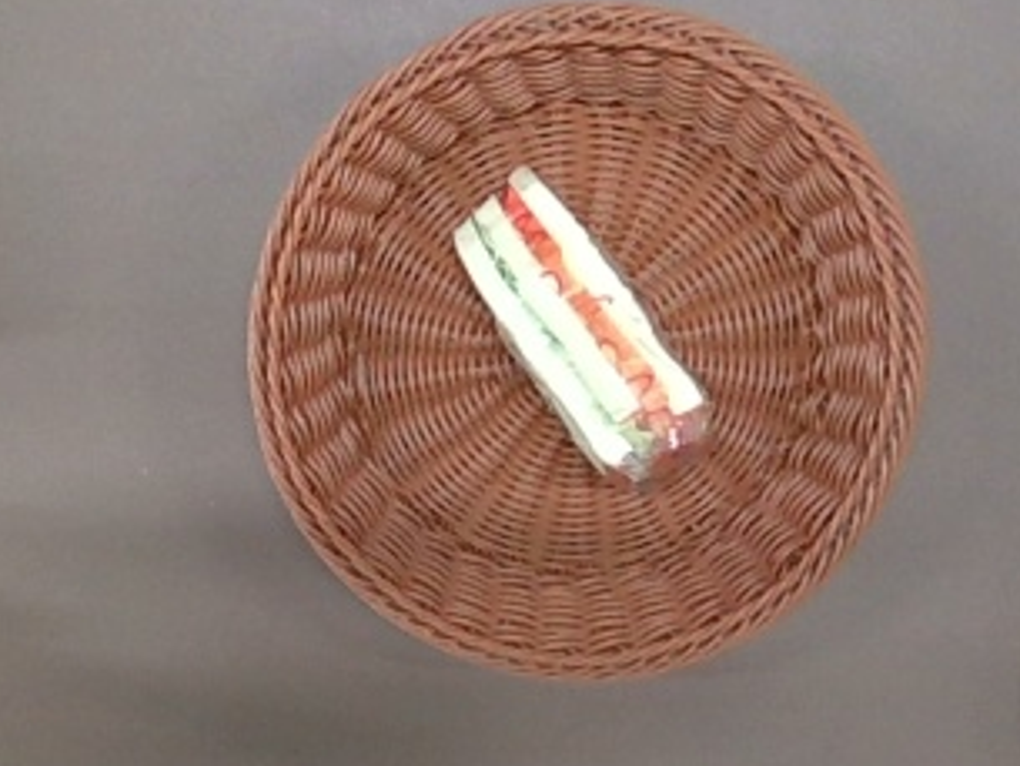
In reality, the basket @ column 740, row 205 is 11.4 inches wide.
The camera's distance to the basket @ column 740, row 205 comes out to 23.0 inches.
